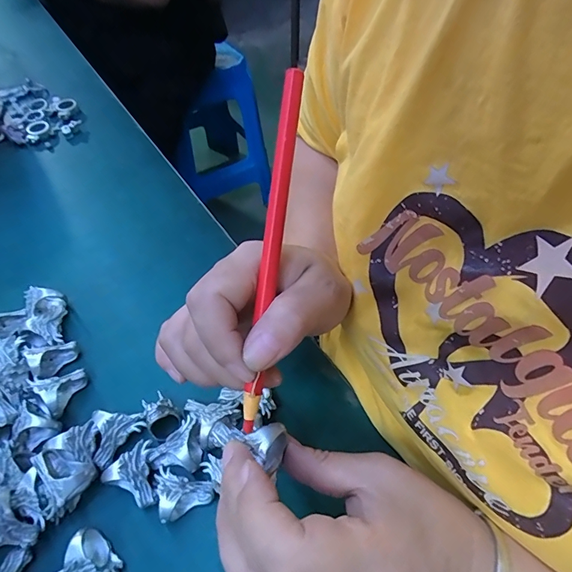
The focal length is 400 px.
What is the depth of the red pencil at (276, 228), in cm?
18.6
